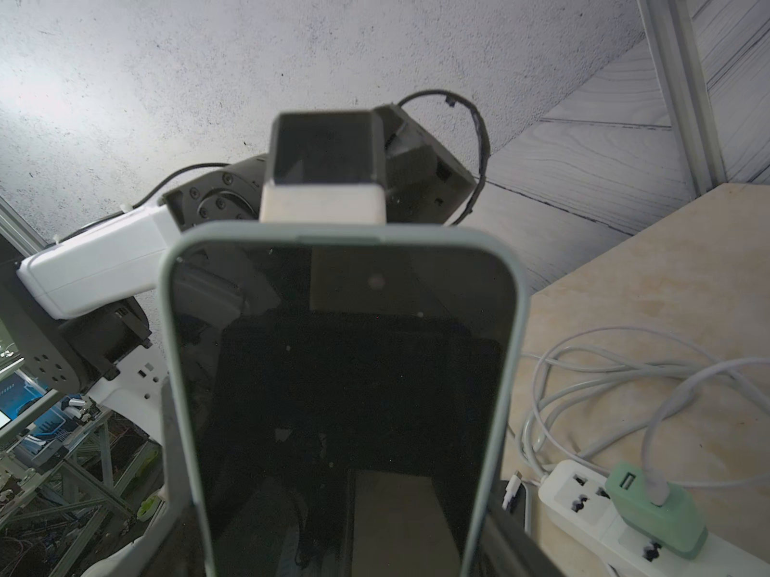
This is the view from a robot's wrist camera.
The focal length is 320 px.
What distance along the pointing axis separates the jaws from the white power strip? [cm]
11.6 cm
How far apart are the jaw tips and the green charger? [cm]
24.3 cm
Is the white power strip to the gripper's left or to its right?
right
